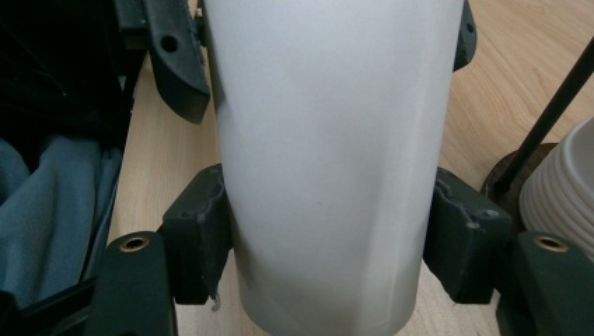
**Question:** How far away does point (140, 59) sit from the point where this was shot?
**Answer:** approx. 346 mm

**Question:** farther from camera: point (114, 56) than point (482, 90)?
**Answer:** yes

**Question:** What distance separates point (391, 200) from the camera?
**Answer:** approx. 64 mm

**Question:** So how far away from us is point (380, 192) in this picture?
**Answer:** approx. 62 mm

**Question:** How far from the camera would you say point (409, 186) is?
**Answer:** approx. 65 mm

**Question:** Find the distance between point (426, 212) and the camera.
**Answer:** approx. 73 mm

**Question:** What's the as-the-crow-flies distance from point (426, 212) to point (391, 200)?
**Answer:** approx. 15 mm

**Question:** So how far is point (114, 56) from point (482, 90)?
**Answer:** approx. 366 mm

